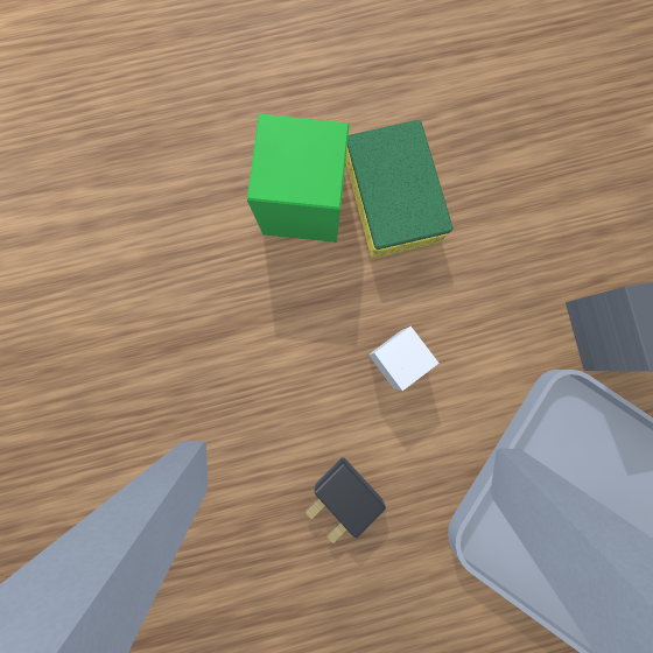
The range from the camera to the tray at (581,453) is 25.2 cm.
Depth comparison of the cube at (297,176) and the sponge at (397,189): the farther is the sponge.
The charger at (346,500) sits 23.2 cm from the camera.
